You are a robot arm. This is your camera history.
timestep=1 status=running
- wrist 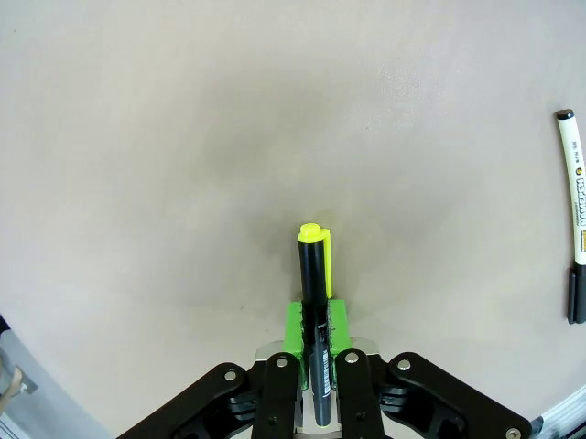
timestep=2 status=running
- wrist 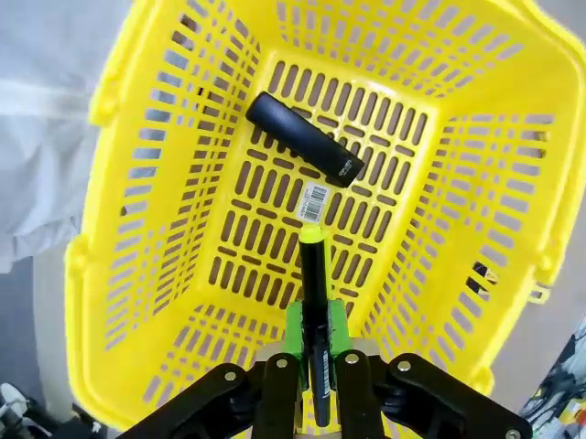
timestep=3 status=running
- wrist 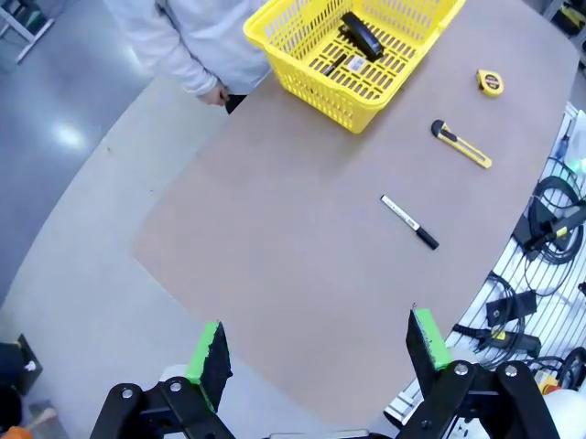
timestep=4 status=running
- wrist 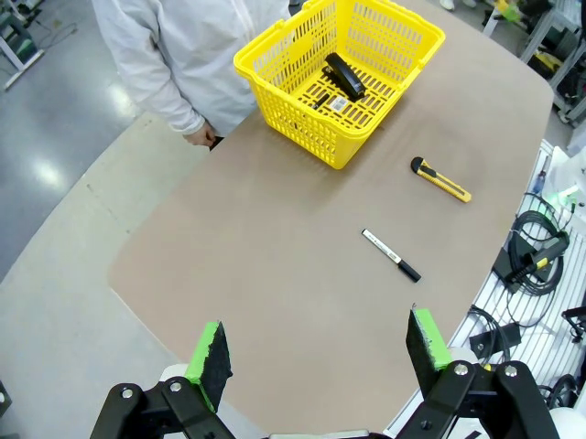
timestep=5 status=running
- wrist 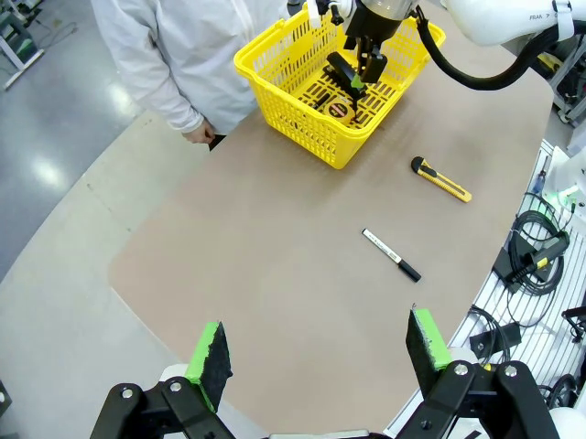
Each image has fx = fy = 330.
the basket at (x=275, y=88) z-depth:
478 mm
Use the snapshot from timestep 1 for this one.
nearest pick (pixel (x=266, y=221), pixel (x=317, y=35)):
pixel (x=317, y=35)
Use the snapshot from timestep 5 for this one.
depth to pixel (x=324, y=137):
535 mm
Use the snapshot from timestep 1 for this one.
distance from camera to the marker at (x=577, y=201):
129 mm
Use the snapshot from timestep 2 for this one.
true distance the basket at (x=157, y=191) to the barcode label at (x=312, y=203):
162 mm
